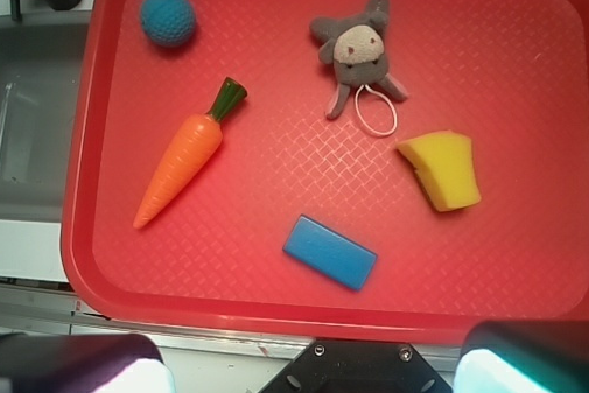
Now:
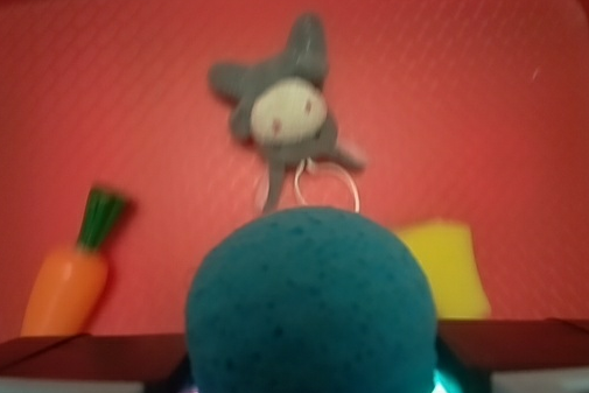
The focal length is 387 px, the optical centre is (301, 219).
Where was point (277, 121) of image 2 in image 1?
[351, 48]
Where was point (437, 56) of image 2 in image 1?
[466, 35]
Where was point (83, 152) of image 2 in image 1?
[219, 64]
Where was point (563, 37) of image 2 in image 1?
[563, 34]
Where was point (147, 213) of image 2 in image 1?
[253, 109]
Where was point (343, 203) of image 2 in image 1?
[386, 121]
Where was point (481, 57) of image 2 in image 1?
[497, 40]
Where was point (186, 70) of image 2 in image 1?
[294, 23]
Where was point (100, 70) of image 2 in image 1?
[239, 16]
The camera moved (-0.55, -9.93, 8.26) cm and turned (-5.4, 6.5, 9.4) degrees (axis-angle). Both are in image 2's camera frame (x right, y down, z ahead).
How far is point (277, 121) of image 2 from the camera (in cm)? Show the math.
Same point in image 1: (351, 48)
Lens distortion: small
Corrected for the turn = (351, 48) rotated by (5.4, -6.5, -9.4) degrees = (275, 1)
Parallax in y = 1 − 121 = -120 px
Pixels from centre = 1 − 219 = -218 px
Depth = (focal length × move down − pixels from centre × move ahead) ÷ parallax = (387 × (-9.93) − (-218) × 8.26) ÷ (-120) = (-3842.91 − (-1800.68)) ÷ (-120) = -2042.23 ÷ (-120) = 17.0 cm
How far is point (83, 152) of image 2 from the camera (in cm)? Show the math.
Same point in image 1: (219, 64)
Lens distortion: small
Corrected for the turn = (219, 64) rotated by (5.4, -6.5, -9.4) degrees = (138, 34)
Parallax in y = 34 − 152 = -118 px
Pixels from centre = 34 − 219 = -185 px
Depth = (focal length × move down − pixels from centre × move ahead) ÷ parallax = (387 × (-9.93) − (-185) × 8.26) ÷ (-118) = (-3842.91 − (-1528.1)) ÷ (-118) = -2314.81 ÷ (-118) = 19.6 cm
